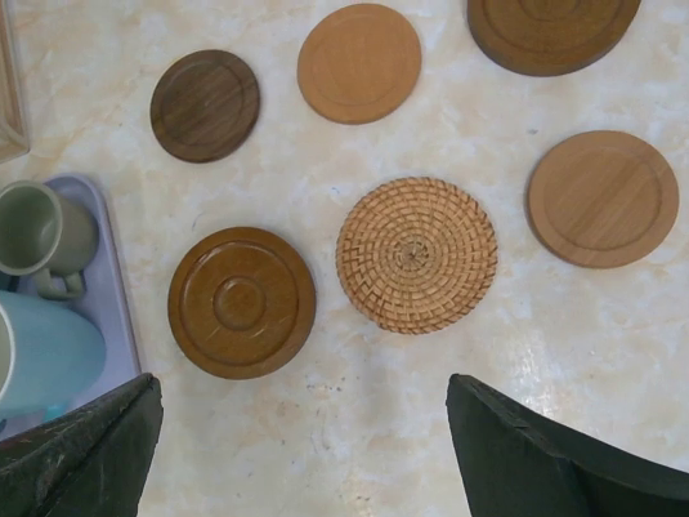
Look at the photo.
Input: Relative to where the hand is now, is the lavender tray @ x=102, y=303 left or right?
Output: Should be left.
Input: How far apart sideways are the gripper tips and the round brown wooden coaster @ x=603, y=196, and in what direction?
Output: Approximately 18.7 centimeters to the right.
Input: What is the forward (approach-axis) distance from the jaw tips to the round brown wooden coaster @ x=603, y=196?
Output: Around 18.3 centimeters to go.
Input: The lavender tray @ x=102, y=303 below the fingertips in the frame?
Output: No.
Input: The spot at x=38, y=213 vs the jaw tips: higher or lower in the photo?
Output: In the photo, the spot at x=38, y=213 appears higher than the jaw tips.
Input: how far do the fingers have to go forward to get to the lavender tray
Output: 17.7 centimeters along the approach axis.
